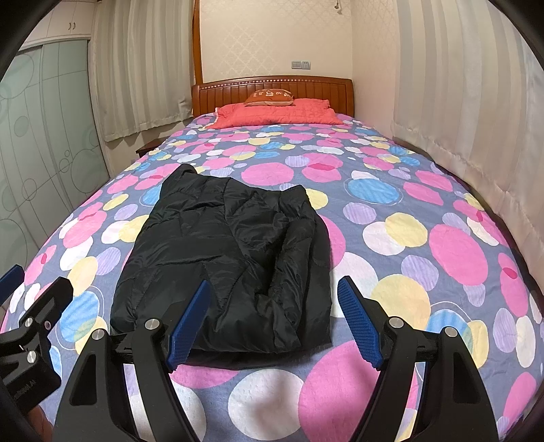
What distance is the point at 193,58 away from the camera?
128.8 cm

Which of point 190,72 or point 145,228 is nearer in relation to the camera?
point 145,228

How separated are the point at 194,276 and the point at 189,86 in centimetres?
192.5

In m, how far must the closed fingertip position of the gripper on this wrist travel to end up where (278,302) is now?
0.064

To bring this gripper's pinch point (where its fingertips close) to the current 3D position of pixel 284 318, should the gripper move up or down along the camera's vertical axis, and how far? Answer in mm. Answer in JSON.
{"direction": "down", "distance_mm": 42}

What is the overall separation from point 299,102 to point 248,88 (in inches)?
20.34

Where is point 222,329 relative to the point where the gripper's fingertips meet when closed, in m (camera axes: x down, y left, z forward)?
(0.043, 0.042, 0.018)

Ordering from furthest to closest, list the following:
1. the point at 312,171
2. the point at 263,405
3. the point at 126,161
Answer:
the point at 126,161 → the point at 312,171 → the point at 263,405

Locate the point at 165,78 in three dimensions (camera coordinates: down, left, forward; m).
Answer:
(-1.362, 0.991, 1.335)

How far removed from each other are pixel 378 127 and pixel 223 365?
1.462m

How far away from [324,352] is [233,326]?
126 mm

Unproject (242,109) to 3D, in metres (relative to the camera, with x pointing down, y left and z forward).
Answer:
(-0.841, 0.225, 1.290)

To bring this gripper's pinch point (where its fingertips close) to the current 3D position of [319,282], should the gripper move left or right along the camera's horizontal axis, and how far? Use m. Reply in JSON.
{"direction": "right", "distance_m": 0.049}

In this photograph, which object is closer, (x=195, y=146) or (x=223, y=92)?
(x=195, y=146)

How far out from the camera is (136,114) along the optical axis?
1.434 metres

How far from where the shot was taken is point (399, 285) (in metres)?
0.266

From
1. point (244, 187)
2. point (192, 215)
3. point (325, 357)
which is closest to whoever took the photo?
point (325, 357)

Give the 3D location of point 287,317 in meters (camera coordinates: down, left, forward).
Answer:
(0.079, -0.011, 0.174)

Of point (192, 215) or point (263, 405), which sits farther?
point (192, 215)

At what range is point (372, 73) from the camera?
1.035m

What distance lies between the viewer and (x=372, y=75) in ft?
3.421

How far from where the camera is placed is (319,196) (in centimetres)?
48.0

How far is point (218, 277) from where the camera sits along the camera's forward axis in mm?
180

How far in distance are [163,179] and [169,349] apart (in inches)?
27.01

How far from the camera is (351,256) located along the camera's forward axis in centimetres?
32.5

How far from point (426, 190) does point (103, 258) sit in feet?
2.743

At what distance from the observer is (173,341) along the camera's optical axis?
61 mm
